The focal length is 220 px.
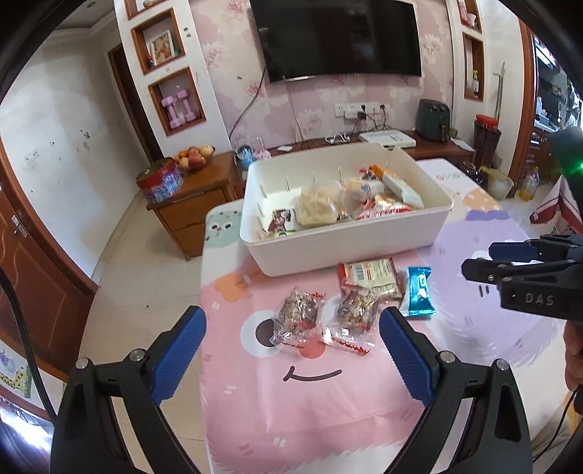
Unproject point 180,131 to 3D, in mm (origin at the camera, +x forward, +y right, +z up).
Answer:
(1145, -677, 719)

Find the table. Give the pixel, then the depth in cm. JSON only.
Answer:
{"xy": [321, 408], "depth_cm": 20.3}

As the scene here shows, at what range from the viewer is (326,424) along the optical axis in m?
0.188

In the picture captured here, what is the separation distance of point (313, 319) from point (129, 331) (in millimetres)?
1367

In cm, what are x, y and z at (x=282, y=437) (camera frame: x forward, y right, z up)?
(18.5, -0.8, -21.3)

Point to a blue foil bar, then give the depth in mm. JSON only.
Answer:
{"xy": [419, 292], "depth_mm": 251}

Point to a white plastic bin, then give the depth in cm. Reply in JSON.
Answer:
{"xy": [350, 241], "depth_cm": 28.7}

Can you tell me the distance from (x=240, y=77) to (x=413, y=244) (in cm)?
136.2

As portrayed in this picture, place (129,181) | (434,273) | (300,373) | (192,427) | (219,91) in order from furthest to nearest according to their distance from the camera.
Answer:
(129,181)
(219,91)
(192,427)
(434,273)
(300,373)

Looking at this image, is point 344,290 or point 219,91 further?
point 219,91

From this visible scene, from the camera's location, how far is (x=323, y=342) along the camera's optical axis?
0.259m

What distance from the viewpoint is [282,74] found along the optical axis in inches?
40.81

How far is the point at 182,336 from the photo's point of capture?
8.4cm

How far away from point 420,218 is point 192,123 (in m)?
1.362

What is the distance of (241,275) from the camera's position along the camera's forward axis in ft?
1.172

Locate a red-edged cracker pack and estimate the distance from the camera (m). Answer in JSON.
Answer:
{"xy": [372, 281], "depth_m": 0.288}

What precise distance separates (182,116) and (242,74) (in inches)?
18.12

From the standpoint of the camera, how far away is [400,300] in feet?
0.891

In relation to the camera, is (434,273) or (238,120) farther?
(238,120)

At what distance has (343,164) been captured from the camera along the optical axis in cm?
45.2

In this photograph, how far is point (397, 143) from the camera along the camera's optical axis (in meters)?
1.159
